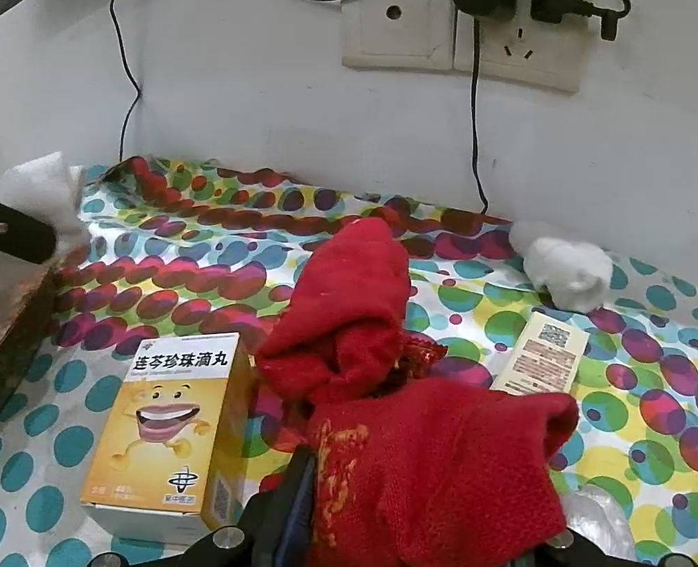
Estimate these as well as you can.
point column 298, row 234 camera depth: 0.317 metres
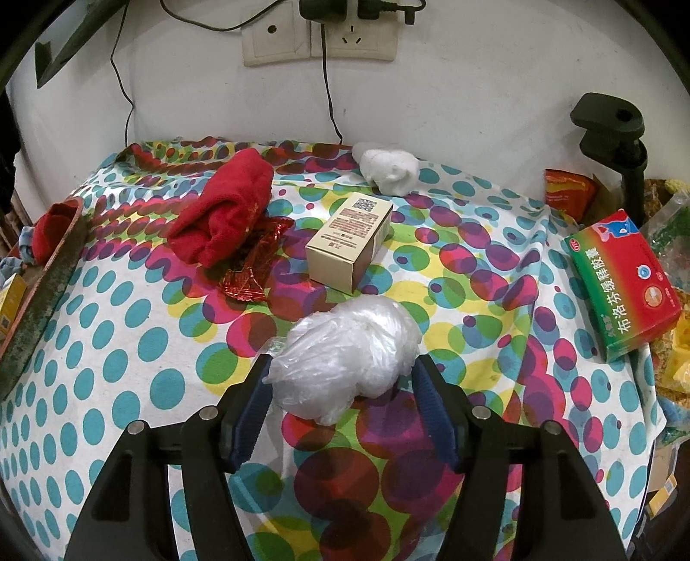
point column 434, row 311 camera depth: 0.147 metres
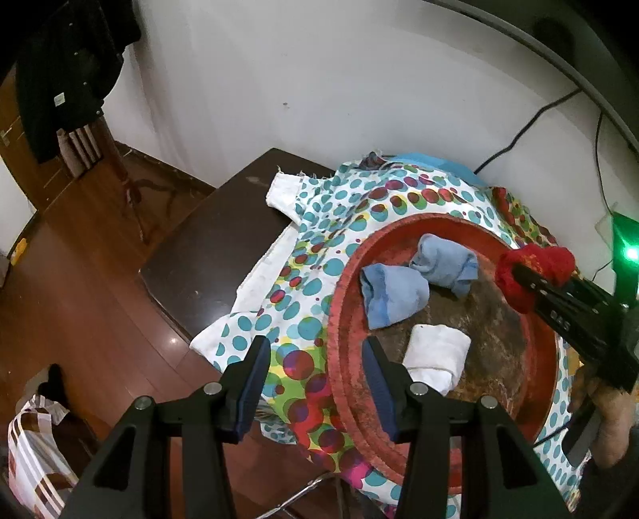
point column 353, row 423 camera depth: 0.168 metres
